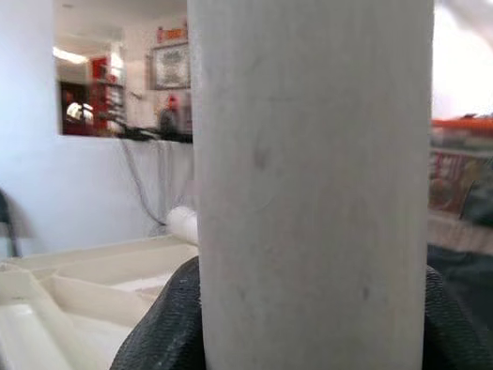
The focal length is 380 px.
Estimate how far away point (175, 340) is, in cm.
5.8
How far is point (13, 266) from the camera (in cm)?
38.7
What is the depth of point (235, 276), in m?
0.055
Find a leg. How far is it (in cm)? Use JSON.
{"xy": [309, 226], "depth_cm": 5.3}
